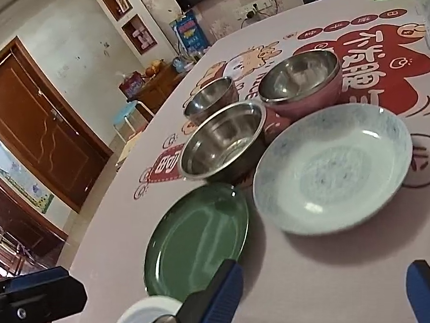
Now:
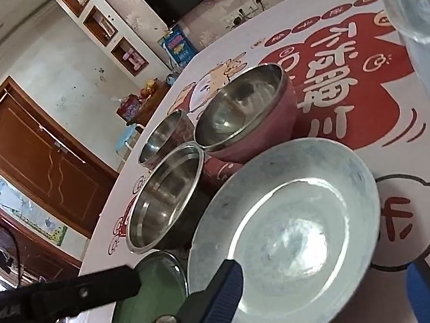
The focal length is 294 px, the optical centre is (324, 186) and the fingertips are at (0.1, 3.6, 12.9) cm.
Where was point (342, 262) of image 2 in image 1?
[379, 183]
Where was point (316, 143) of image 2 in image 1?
[361, 107]
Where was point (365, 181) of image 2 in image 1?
[399, 131]
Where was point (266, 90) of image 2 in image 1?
[318, 69]
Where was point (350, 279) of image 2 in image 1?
[384, 193]
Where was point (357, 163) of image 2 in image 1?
[394, 120]
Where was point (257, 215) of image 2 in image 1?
[310, 153]
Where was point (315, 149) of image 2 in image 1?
[360, 111]
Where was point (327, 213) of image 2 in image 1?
[368, 153]
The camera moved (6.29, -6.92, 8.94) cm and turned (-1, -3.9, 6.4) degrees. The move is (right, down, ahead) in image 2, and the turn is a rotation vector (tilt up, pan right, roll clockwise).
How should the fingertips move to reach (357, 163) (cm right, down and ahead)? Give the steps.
Match in image 1: (394, 120)
Lens distortion: too large to triangulate
Depth ≈ 20.8 cm
Right of the camera = (x − centre x) × depth / focal length = (357 − 324) × 20.8 / 294 = 2.3 cm
Down from the camera = (y − centre y) × depth / focal length = (163 − 186) × 20.8 / 294 = -1.6 cm
Offset = (right, down, depth) − fingertips = (2.3, -1.6, 20.8) − (0.1, 3.6, 12.9) = (2.2, -5.2, 7.9) cm
Between the fingers? no
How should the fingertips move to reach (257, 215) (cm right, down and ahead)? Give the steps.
Match in image 1: (310, 153)
Lens distortion: small
Without the rotation = (310, 153) rotated by (1, 3.9, -6.4) degrees = (326, 149)
Shift in x = 326 − 257 = 69 px
Pixels from centre = 326 − 324 = 2 px
Depth = (focal length × move right − pixels from centre × move ahead) / shift = (294 × 6.29 − 2 × 8.94) / 69 = (1849.26 − 17.88) / 69 = 1831.38 / 69 = 26.5 cm
Right of the camera ≈ -6.2 cm
Down from the camera ≈ 2.6 cm
Offset = (right, down, depth) − fingertips = (-6.2, 2.6, 26.5) − (0.1, 3.6, 12.9) = (-6.3, -1.0, 13.6) cm
Between the fingers? no
